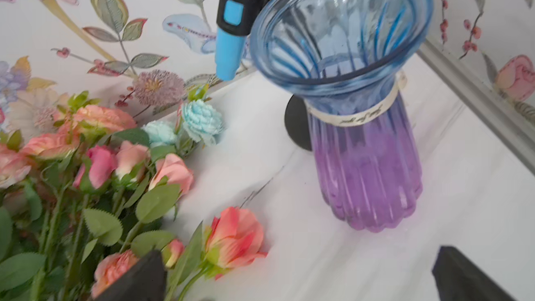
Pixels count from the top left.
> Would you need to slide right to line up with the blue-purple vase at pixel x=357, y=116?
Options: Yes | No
Yes
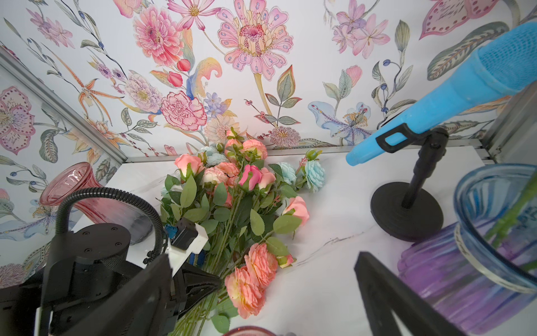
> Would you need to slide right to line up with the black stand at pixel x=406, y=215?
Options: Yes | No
Yes
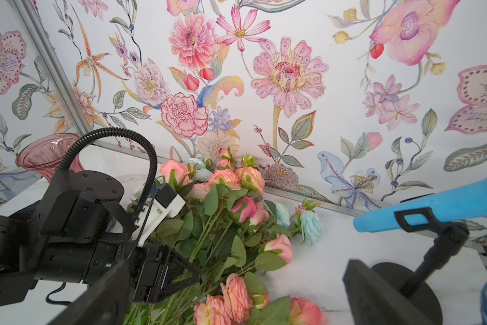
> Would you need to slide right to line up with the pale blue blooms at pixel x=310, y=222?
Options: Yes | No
Yes
